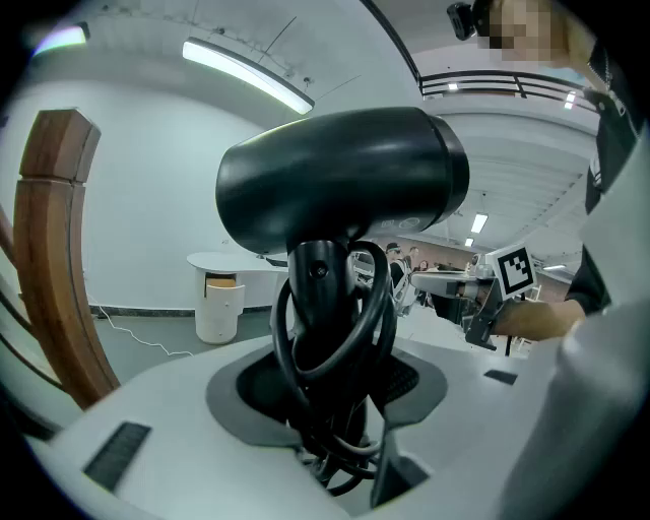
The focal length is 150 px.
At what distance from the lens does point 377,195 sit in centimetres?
7.3

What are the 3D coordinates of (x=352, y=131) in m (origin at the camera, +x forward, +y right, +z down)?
(0.062, 0.013, -0.063)

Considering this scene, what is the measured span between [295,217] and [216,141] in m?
1.823

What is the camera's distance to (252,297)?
71.19 inches

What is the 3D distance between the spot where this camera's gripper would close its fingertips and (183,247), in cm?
172.6

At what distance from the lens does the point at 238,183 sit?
73 millimetres

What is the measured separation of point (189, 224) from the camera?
114.6cm

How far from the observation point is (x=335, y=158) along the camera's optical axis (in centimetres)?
6.5

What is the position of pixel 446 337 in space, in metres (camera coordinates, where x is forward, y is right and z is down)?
(2.524, 2.537, 1.640)

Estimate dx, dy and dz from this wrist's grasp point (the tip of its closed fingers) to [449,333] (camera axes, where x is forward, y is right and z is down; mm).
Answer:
(2611, 2801, 1625)

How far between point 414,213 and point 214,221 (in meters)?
1.722

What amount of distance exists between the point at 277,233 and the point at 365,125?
2.99 inches

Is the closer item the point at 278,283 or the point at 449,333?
the point at 278,283

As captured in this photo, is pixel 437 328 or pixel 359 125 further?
pixel 437 328

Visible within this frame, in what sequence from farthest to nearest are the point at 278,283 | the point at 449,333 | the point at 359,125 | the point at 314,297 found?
the point at 449,333 > the point at 278,283 > the point at 314,297 > the point at 359,125

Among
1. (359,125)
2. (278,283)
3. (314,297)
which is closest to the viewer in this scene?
(359,125)

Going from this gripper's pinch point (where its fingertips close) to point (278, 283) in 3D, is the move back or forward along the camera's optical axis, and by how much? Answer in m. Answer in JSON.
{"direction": "forward", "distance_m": 1.487}

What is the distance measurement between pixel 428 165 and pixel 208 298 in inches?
45.05

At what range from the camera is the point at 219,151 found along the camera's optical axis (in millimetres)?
1130

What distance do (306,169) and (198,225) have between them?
5.546 feet

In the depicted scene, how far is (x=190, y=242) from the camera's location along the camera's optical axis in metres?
1.187

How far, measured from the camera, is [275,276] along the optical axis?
1978 mm

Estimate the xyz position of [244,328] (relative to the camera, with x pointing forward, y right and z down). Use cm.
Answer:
(151.0, -90.9, 76.8)

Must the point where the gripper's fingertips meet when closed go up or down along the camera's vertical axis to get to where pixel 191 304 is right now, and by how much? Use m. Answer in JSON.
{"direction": "down", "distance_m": 0.419}

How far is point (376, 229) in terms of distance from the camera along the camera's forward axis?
92mm

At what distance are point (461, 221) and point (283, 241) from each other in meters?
5.255

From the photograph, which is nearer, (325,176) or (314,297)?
(325,176)
